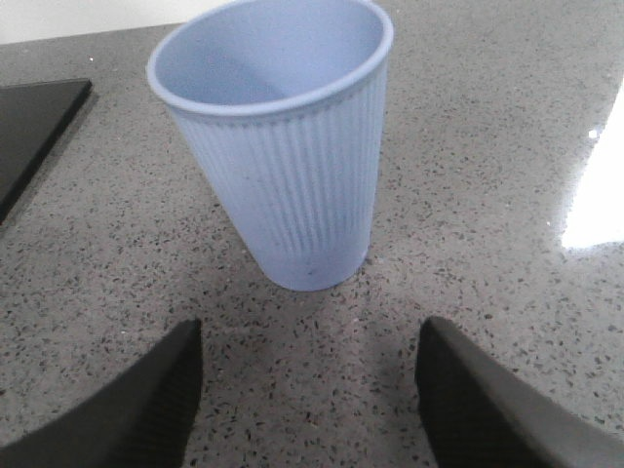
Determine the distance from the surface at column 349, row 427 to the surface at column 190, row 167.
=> 18.9 cm.
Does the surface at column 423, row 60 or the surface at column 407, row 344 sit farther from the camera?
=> The surface at column 423, row 60.
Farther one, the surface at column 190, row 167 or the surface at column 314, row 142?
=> The surface at column 190, row 167.
